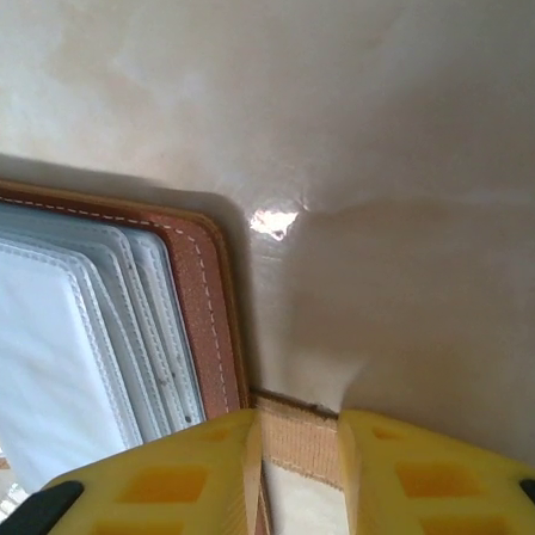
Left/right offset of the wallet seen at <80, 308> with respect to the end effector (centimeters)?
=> Left: 4 centimeters.
